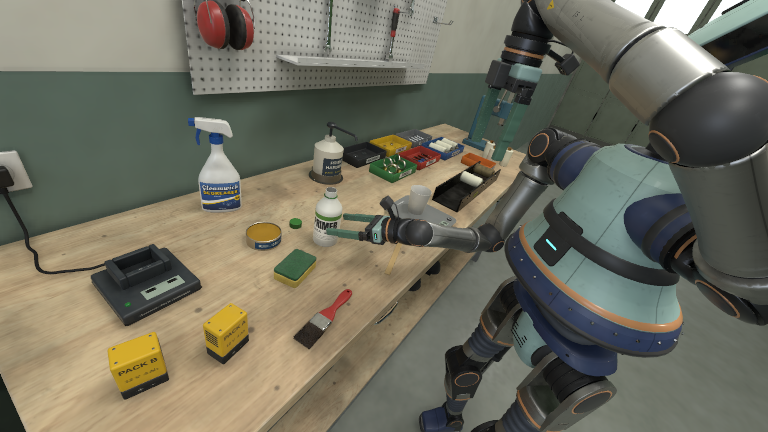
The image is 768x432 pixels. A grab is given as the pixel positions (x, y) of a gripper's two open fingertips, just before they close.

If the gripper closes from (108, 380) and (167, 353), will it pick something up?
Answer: Yes

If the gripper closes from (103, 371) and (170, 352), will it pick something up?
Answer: Yes

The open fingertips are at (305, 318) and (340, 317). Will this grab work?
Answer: Yes

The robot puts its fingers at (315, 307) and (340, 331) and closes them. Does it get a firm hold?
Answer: Yes

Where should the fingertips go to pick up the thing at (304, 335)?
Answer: [[317, 310], [338, 322]]

